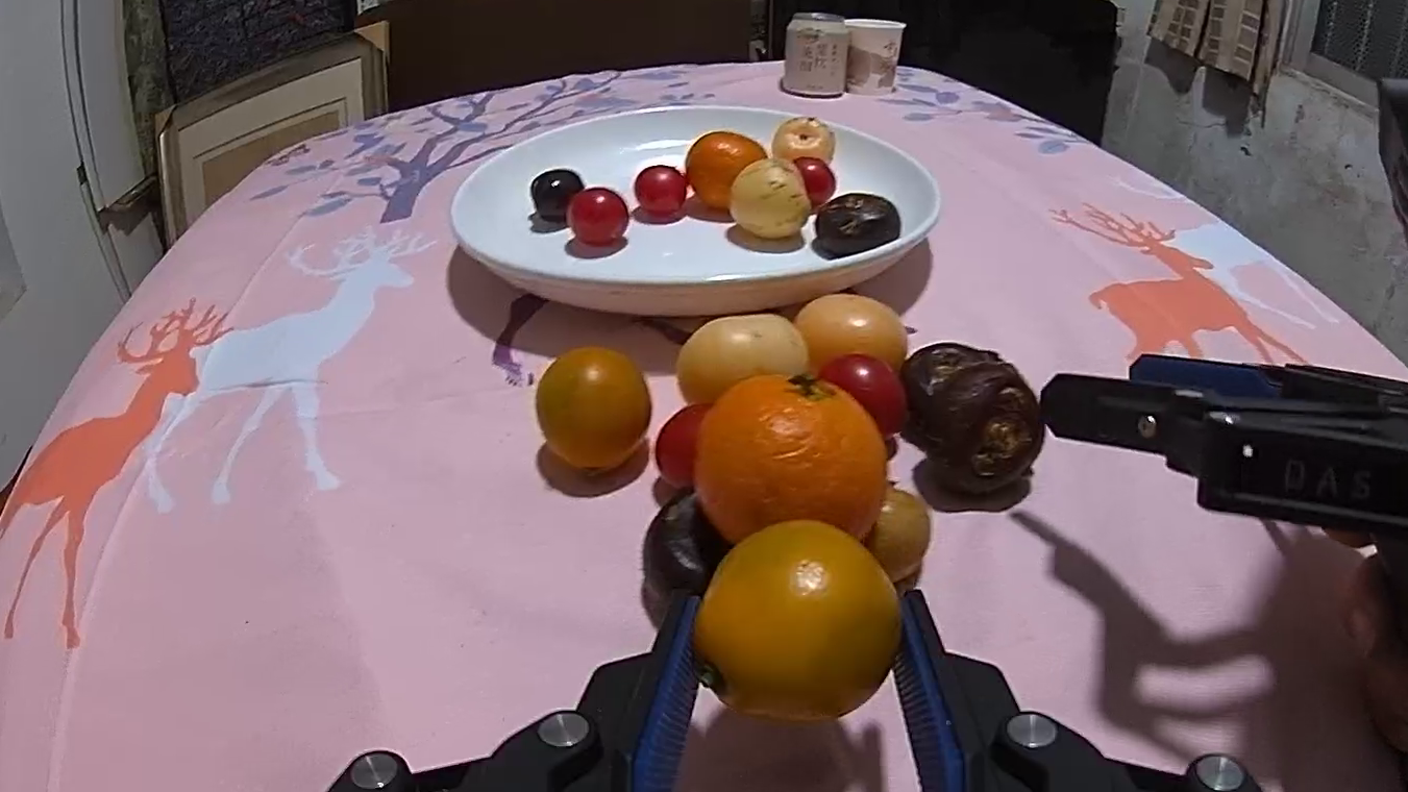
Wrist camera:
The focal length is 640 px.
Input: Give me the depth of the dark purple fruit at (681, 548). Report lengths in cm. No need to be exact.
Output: 15 cm.
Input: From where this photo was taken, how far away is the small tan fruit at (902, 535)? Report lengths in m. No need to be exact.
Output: It's about 0.16 m away.
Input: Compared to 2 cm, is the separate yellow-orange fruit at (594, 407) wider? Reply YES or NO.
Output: YES
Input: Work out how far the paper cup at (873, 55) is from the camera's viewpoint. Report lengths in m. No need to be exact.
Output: I'd estimate 0.59 m.
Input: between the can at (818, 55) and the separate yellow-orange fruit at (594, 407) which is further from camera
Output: The can, I'd say.
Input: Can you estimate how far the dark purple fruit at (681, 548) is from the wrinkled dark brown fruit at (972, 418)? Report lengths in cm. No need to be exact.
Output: About 9 cm.
